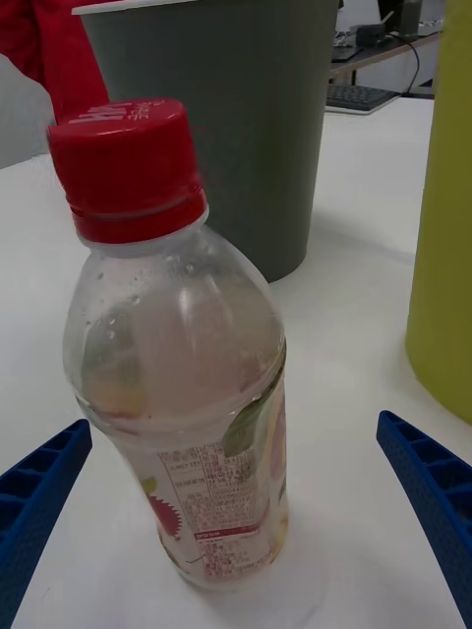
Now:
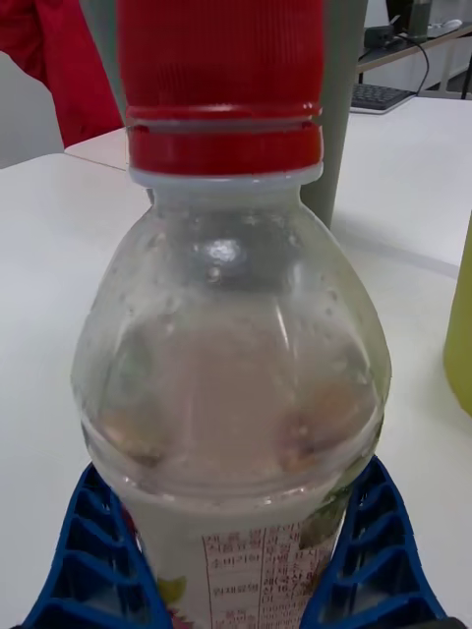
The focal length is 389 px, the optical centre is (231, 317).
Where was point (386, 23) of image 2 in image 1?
[378, 21]
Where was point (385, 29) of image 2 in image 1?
[377, 28]
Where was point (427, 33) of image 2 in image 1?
[418, 32]
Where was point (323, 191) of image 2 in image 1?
[300, 191]
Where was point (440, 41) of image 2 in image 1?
[429, 40]
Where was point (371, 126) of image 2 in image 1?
[356, 127]
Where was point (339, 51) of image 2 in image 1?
[310, 70]
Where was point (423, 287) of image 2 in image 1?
[393, 277]
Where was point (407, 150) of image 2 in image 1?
[388, 151]
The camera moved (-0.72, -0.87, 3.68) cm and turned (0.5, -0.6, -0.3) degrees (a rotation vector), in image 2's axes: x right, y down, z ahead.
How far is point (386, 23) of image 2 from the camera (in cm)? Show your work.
In image 1: (378, 21)
Lens distortion: too large to triangulate
Estimated depth: about 243.6 cm
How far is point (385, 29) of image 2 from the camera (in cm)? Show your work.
In image 1: (377, 28)
Lens distortion: too large to triangulate
Estimated depth: about 230.2 cm
